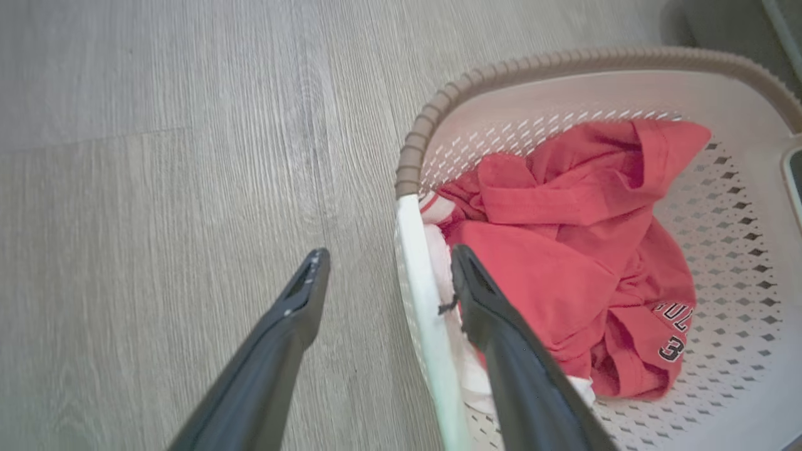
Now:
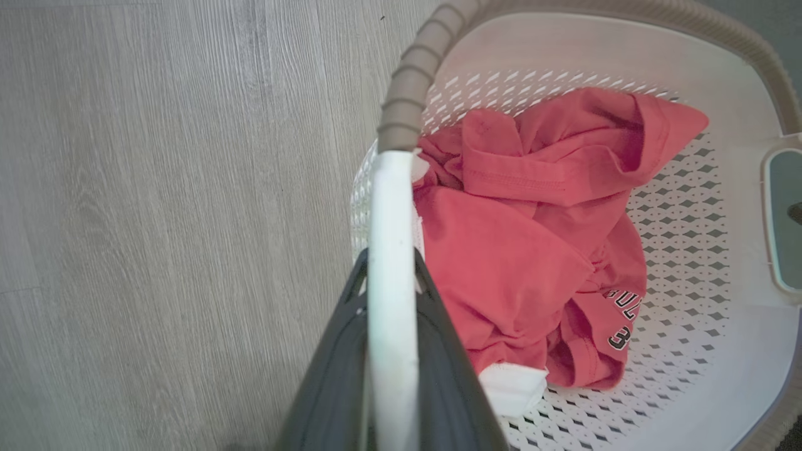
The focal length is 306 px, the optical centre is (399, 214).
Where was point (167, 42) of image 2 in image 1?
[197, 174]
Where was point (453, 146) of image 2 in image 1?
moved
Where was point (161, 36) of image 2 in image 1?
[190, 167]
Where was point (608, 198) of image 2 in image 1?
moved
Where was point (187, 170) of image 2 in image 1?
[215, 357]
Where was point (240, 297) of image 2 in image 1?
out of view
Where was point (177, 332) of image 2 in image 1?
out of view
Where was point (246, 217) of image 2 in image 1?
[302, 425]
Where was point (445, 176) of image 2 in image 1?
moved
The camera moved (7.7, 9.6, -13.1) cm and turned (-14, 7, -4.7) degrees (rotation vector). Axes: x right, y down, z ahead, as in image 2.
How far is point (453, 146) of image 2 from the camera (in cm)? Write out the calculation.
In image 1: it moved, so can't triangulate
Estimated depth ≈ 18.7 cm
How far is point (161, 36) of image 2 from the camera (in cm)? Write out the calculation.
In image 1: (190, 167)
Lens distortion: too large to triangulate
Estimated depth ≈ 35.4 cm
